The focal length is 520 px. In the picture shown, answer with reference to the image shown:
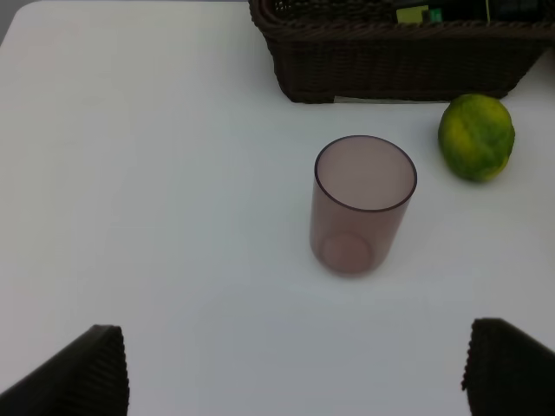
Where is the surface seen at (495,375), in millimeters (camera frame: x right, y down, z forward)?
(43, 33, 108)

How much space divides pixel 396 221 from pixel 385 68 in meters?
0.19

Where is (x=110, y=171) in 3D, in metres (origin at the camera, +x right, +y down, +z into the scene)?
(-0.152, -0.035, 0.469)

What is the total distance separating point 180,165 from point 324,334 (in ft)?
0.66

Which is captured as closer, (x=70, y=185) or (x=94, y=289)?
(x=94, y=289)

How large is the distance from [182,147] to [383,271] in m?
0.22

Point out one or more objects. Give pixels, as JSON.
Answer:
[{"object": "cup", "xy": [363, 204]}]

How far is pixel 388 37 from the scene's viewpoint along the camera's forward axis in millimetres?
444

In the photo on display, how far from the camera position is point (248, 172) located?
1.552 feet

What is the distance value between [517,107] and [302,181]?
240mm

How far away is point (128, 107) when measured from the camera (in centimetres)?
52.2

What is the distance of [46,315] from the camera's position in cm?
38.2

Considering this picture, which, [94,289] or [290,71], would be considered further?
[290,71]

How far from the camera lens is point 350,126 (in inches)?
20.19

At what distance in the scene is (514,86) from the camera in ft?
1.68

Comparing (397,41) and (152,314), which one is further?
(397,41)

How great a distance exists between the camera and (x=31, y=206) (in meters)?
0.44

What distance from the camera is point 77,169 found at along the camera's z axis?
469 millimetres
